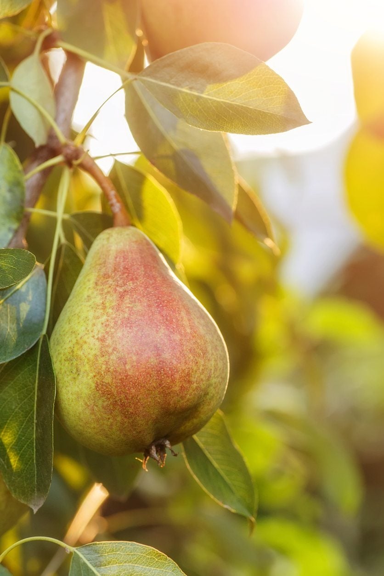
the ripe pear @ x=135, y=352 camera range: 0.319 metres
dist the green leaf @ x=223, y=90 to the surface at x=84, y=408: 0.131 metres
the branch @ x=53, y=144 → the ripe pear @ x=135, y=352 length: 0.118 metres
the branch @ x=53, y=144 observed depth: 0.389 metres
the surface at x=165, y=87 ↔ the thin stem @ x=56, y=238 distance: 0.075 metres
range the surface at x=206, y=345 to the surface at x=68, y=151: 0.104 metres
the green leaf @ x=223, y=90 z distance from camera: 0.341 metres
